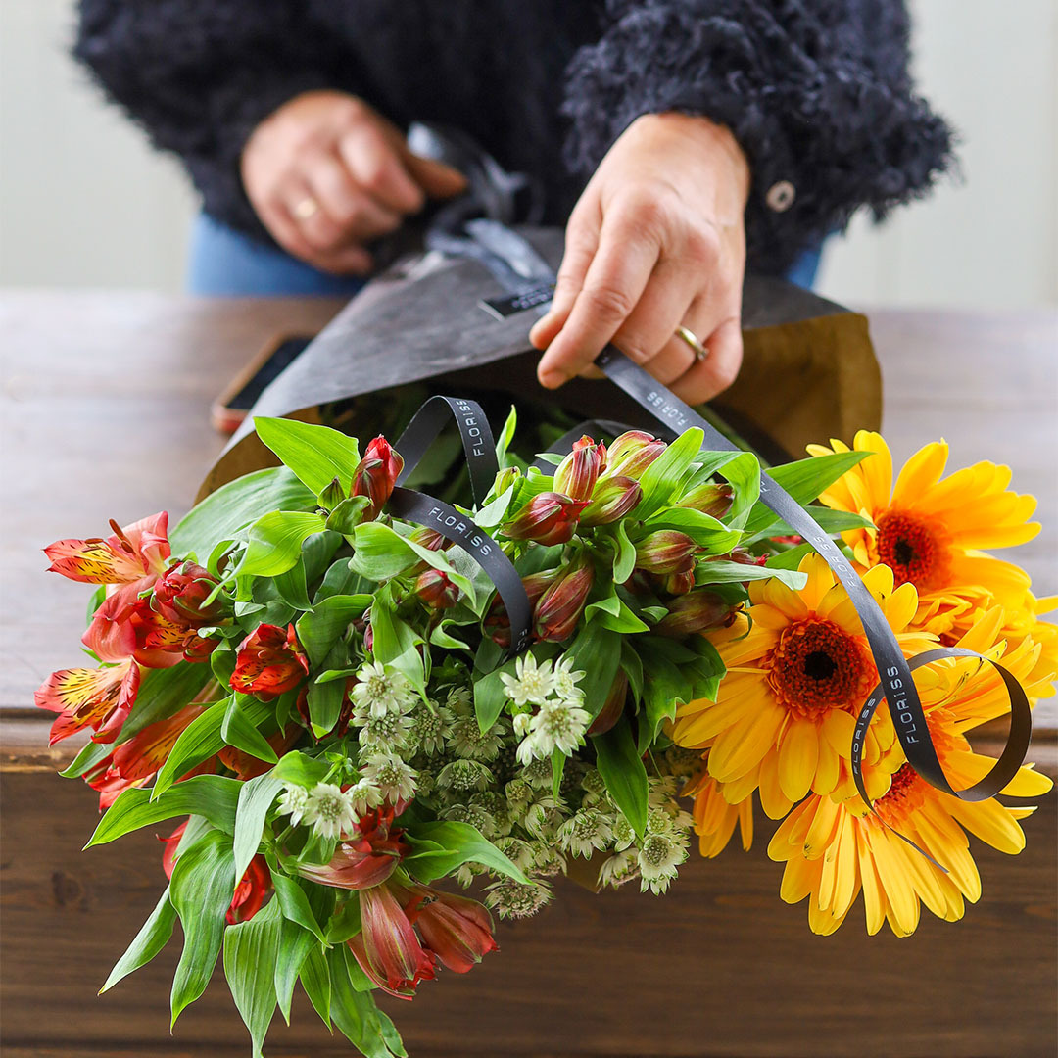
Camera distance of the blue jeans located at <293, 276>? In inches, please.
Depth: 42.1 in.

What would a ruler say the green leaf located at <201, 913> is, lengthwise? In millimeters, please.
75 mm.

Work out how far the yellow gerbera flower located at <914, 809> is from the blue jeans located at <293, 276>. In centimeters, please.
I get 70.7 cm.

